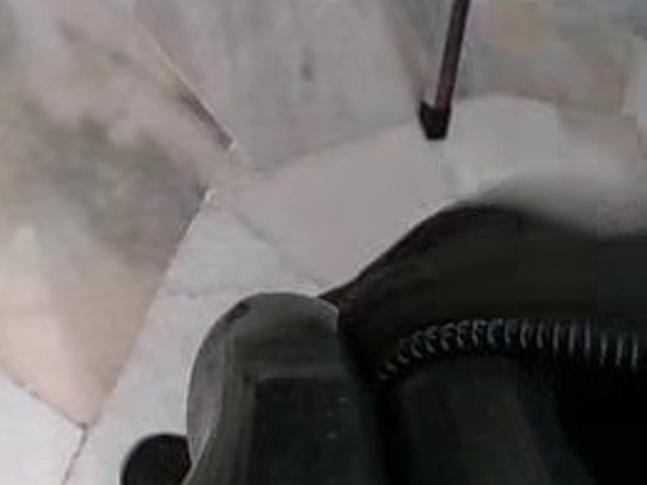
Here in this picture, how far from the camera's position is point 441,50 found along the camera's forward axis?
902 mm

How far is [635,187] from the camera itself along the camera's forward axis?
98.7cm

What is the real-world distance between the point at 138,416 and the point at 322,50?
15.55 inches

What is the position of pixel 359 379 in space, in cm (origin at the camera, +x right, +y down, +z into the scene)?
(0.3, 1.0, 7.3)

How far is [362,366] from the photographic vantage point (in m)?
0.075

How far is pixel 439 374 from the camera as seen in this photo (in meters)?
0.071

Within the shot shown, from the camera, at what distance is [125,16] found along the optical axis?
2.953 ft

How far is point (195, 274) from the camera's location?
80.8cm

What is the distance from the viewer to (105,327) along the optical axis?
76.7 centimetres

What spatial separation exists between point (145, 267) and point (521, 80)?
0.433m

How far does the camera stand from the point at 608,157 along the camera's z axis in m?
0.993

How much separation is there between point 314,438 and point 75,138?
0.798 meters

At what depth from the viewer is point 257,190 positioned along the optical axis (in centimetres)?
86.1

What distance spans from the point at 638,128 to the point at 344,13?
318 mm

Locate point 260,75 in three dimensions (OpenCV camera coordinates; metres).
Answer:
(-0.058, -0.150, 0.915)

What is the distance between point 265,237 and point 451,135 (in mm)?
220

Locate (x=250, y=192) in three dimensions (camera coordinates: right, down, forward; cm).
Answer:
(-6.3, -4.1, 85.7)
